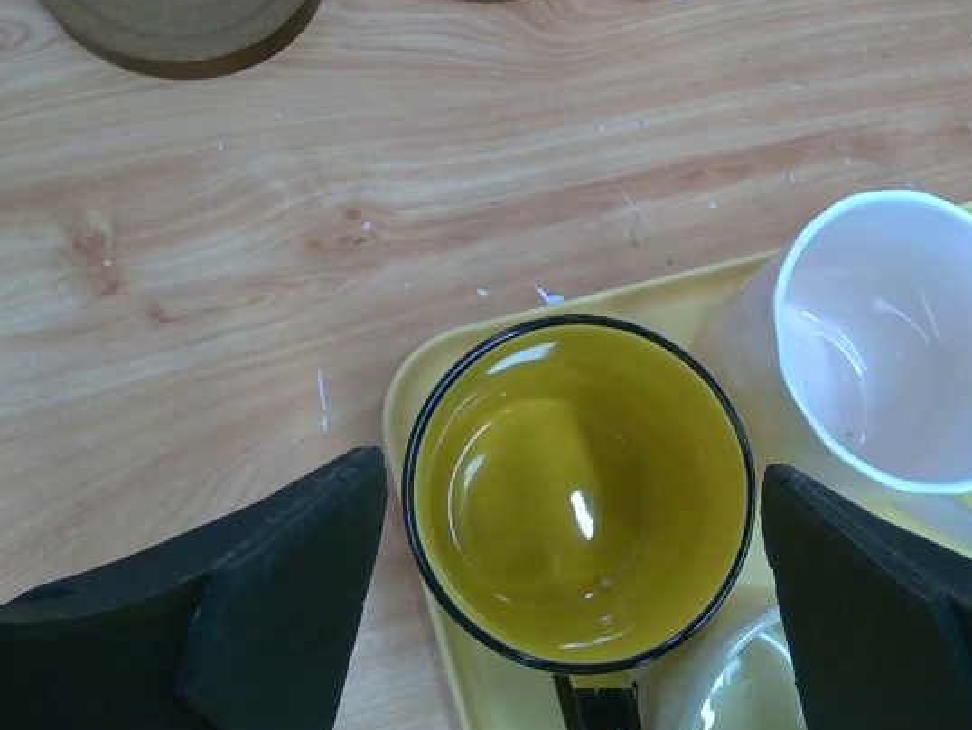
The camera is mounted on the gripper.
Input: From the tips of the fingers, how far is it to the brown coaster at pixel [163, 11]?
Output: Estimated at 254 mm.
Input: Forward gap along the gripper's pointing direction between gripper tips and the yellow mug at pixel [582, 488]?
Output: Approx. 51 mm.
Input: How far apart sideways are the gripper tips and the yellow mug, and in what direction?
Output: 2 mm right, more or less.
